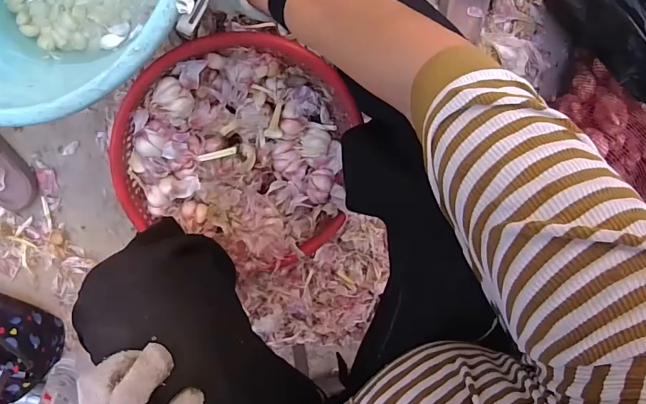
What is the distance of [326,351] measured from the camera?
83.4cm

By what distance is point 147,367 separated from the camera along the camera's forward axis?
10.39 inches

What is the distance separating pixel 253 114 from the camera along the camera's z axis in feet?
1.892

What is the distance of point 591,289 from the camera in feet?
0.469

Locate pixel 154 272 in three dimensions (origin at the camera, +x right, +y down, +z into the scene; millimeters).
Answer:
(-126, 55, 313)

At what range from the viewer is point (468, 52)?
0.234 m

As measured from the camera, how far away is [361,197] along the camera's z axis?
1.450 ft

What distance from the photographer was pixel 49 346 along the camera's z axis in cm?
62.0

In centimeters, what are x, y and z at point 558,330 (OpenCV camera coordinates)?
(9.8, 5.1, 15.3)

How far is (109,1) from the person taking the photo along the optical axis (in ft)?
1.541

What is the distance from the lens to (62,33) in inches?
18.39
